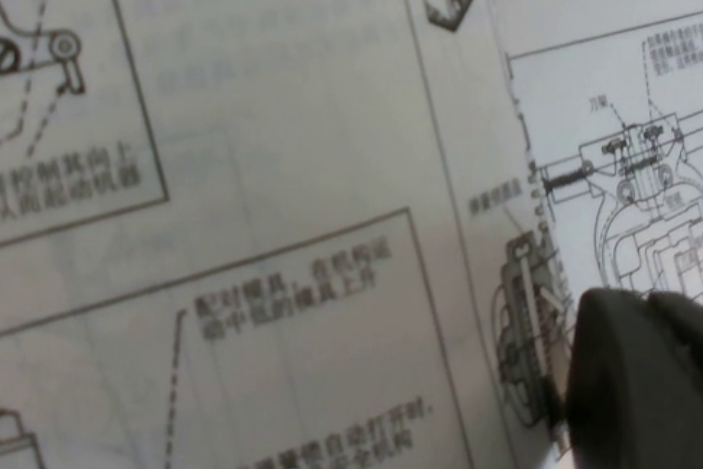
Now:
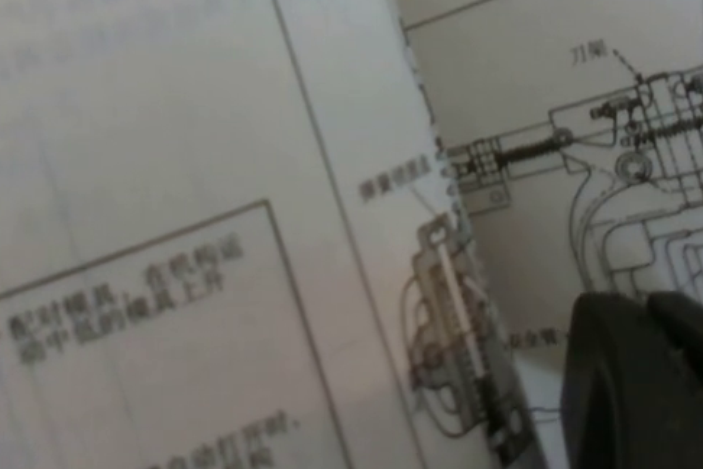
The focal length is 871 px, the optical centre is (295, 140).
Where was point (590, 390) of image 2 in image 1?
on the gripper
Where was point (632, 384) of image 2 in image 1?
on the gripper
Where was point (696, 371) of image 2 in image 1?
on the gripper
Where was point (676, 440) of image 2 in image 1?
on the gripper
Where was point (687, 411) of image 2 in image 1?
on the gripper
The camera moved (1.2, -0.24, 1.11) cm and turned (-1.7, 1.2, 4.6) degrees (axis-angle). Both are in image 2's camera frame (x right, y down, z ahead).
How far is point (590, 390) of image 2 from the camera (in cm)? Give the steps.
Match in image 1: it moves with the camera, so can't triangulate
Estimated depth ≈ 10.2 cm
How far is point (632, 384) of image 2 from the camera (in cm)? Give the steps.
Match in image 1: it moves with the camera, so can't triangulate
Estimated depth ≈ 8.7 cm
